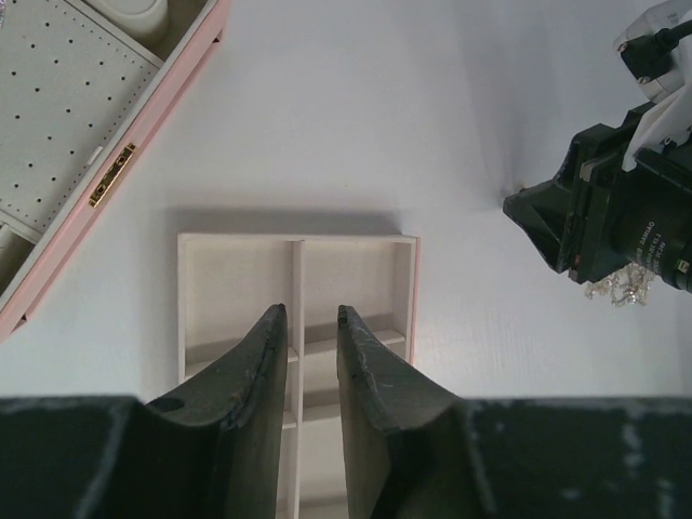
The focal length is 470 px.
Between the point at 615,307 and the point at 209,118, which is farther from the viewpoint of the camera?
the point at 615,307

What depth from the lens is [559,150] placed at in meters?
0.403

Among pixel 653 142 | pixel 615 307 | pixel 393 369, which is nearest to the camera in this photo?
pixel 393 369

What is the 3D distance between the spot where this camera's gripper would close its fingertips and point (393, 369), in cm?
6.0

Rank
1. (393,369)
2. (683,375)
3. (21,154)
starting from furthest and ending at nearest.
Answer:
1. (683,375)
2. (21,154)
3. (393,369)

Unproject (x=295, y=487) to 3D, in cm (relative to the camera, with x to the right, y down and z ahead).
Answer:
(-3.7, 16.6, 33.4)

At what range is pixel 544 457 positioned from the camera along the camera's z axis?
3.2 cm

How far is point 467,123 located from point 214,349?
25.9 centimetres

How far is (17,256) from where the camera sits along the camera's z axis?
223mm

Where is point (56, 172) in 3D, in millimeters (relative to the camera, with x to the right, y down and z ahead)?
(-143, -43, 219)

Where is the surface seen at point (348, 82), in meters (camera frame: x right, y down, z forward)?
(0.001, -0.128, 0.338)

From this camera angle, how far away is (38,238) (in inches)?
8.55

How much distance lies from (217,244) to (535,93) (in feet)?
0.931

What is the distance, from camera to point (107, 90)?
0.730 ft

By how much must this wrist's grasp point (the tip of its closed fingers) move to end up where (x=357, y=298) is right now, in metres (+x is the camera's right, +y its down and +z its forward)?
(0.019, 0.012, 0.205)

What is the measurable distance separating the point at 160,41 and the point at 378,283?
0.218 metres

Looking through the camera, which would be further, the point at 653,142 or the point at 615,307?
the point at 615,307

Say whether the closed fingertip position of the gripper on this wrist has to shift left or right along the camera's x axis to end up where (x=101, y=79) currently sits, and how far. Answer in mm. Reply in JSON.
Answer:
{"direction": "left", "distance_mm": 110}

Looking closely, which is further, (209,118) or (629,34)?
(209,118)

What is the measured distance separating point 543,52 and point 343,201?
0.210 metres

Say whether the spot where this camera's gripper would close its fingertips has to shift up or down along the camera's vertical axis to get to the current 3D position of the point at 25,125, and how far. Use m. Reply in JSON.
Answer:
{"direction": "up", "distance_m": 0.083}

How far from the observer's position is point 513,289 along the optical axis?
404 millimetres

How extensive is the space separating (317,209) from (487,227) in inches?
5.71

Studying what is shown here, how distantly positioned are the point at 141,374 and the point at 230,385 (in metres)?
0.268

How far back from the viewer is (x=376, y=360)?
9.8 centimetres

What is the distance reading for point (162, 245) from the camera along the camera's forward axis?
1.016 feet

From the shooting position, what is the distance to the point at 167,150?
304 millimetres
